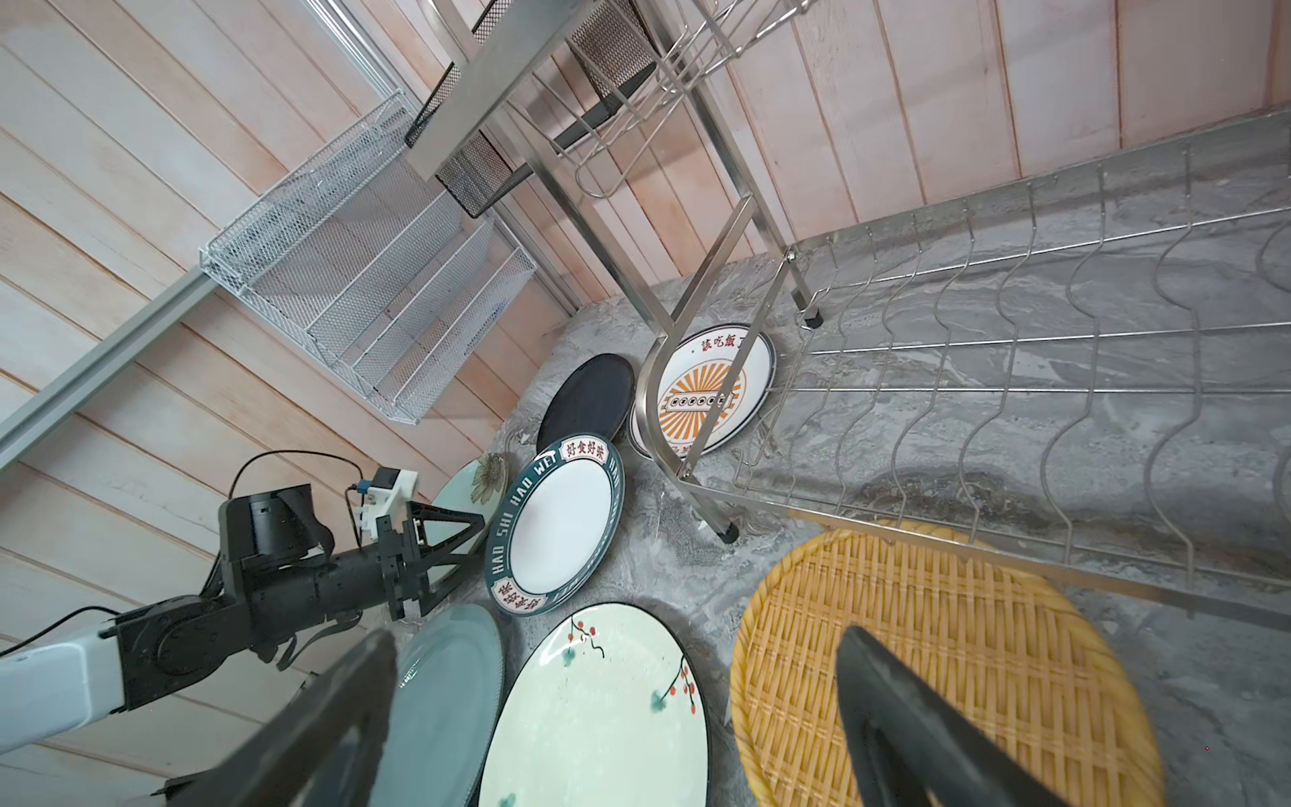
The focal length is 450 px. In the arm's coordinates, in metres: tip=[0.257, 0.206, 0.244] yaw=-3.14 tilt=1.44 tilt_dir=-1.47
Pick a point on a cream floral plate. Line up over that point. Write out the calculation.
Cream floral plate: pixel (598, 738)
Going straight down, the gripper lands: below the image
Offset right in the image: about -0.175 m
Offset up in the image: about 0.080 m
Image right, in the arm's axes = (cos(yaw), sin(yaw)) = (cos(-3.14), sin(-3.14)) = (-1.000, -0.002)
Image up, in the arm's axes = (-sin(yaw), cos(yaw)) = (0.002, -1.000)
Move = offset right * image right + offset up * image up = -0.175 * (-1.000, -0.002) + 0.080 * (0.002, -1.000) = (0.175, -0.080) m
Target = tip + move = (0.257, 0.206) + (0.175, -0.080) = (0.432, 0.126) m
Distance to move = sqrt(0.175^2 + (-0.080)^2) = 0.192 m
Lined up before moving (within 0.02 m)? 0.192 >= 0.02, so no
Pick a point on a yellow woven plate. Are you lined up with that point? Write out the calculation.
Yellow woven plate: pixel (979, 626)
Going straight down, the gripper lands: below the image
Offset right in the image: about 0.074 m
Offset up in the image: about 0.073 m
Image right, in the arm's axes = (cos(yaw), sin(yaw)) = (cos(-3.14), sin(-3.14)) = (-1.000, -0.002)
Image up, in the arm's axes = (-sin(yaw), cos(yaw)) = (0.002, -1.000)
Move = offset right * image right + offset up * image up = 0.074 * (-1.000, -0.002) + 0.073 * (0.002, -1.000) = (-0.074, -0.073) m
Target = tip + move = (0.257, 0.206) + (-0.074, -0.073) = (0.183, 0.133) m
Distance to move = sqrt((-0.074)^2 + (-0.073)^2) = 0.104 m
Lined up (within 0.02 m)? 0.104 >= 0.02, so no
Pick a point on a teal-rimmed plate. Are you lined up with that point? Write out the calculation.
Teal-rimmed plate: pixel (562, 506)
Going straight down, the gripper lands: below the image
Offset right in the image: about -0.234 m
Offset up in the image: about 0.311 m
Image right, in the arm's axes = (cos(yaw), sin(yaw)) = (cos(-3.14), sin(-3.14)) = (-1.000, -0.002)
Image up, in the arm's axes = (-sin(yaw), cos(yaw)) = (0.002, -1.000)
Move = offset right * image right + offset up * image up = -0.234 * (-1.000, -0.002) + 0.311 * (0.002, -1.000) = (0.235, -0.311) m
Target = tip + move = (0.257, 0.206) + (0.235, -0.311) = (0.492, -0.105) m
Distance to move = sqrt(0.235^2 + (-0.311)^2) = 0.390 m
Lined up (within 0.02 m)? 0.390 >= 0.02, so no
